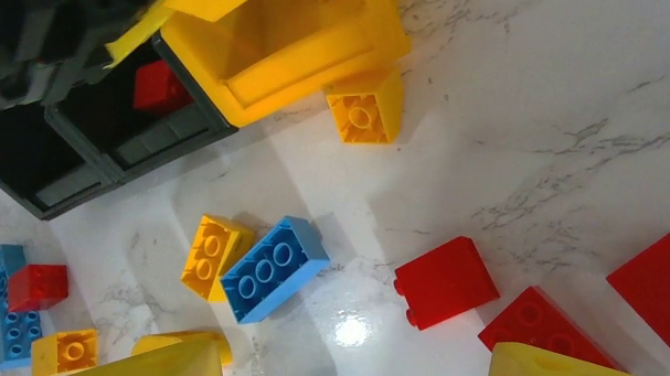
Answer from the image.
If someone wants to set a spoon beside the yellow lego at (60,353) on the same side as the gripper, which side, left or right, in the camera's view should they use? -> Right
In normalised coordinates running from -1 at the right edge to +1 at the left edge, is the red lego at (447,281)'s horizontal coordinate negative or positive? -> Negative
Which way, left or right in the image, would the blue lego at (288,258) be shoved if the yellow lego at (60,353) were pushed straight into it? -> Right
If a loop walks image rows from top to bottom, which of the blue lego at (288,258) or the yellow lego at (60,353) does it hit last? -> The yellow lego
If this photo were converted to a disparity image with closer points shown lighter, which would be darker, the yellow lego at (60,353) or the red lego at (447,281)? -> The yellow lego
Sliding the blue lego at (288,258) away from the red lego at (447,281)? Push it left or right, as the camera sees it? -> Left
